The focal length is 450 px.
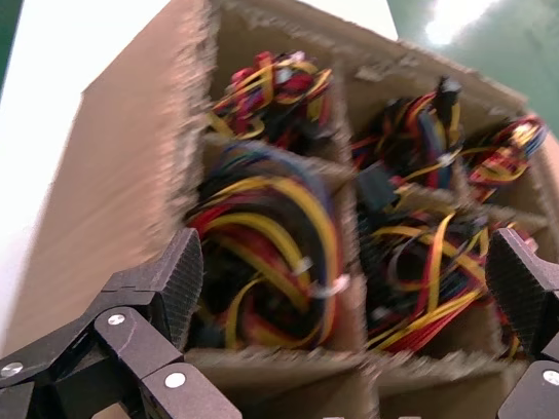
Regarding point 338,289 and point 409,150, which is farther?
point 409,150

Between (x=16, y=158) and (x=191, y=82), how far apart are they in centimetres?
31.5

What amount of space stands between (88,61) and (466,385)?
0.498 m

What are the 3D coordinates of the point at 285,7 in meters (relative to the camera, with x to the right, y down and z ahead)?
(0.004, -0.115, 0.256)

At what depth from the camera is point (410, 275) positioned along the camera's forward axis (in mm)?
222

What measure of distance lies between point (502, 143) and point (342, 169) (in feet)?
0.433

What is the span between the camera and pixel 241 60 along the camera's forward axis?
27.0 cm

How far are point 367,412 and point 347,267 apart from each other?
0.062 m

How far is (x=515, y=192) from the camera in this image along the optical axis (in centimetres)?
30.0

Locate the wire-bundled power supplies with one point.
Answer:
(281, 250)

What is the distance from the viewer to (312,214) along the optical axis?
17.9 cm

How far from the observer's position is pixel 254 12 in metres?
0.254

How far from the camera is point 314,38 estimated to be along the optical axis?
0.267 m

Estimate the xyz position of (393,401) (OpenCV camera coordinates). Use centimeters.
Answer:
(6.7, 11.4, 25.8)

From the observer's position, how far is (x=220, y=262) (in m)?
0.218

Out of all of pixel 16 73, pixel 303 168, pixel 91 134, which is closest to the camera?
pixel 303 168

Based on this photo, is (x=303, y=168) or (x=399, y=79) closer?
(x=303, y=168)

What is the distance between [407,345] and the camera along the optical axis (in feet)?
0.716
